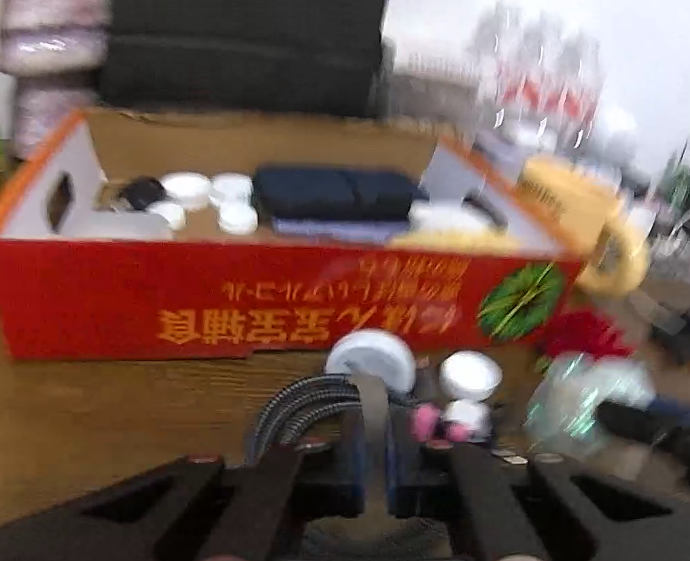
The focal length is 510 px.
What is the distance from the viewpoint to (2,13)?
0.327m

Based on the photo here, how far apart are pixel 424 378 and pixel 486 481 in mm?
166

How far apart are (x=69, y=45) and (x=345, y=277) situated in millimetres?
353

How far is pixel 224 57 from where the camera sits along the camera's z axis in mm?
414

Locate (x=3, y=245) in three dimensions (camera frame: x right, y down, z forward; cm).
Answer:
(-14.7, -1.7, 18.1)

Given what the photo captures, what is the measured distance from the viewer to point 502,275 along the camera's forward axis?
26.2 centimetres

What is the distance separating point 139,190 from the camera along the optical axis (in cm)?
35.7

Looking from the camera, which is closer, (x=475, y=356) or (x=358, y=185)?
(x=475, y=356)

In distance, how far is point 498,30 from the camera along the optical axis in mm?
520

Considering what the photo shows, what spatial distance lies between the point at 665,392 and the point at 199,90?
0.452m

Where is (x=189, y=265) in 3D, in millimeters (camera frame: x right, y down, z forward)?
(-67, -7, 212)

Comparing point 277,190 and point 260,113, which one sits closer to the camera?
point 277,190

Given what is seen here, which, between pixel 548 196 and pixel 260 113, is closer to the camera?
pixel 548 196

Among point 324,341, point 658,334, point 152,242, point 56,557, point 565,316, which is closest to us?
point 56,557

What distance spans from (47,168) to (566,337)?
332 mm

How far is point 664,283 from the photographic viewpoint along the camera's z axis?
17.37 inches

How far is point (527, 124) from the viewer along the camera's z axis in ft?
1.808

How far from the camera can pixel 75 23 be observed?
363 millimetres

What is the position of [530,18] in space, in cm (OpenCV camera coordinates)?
(21.9, -32.1, 52.3)

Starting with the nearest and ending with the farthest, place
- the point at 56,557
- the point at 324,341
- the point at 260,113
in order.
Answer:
the point at 56,557
the point at 324,341
the point at 260,113

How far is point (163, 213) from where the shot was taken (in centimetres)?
35.3

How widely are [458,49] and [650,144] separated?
1.138 feet

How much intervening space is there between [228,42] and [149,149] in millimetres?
119
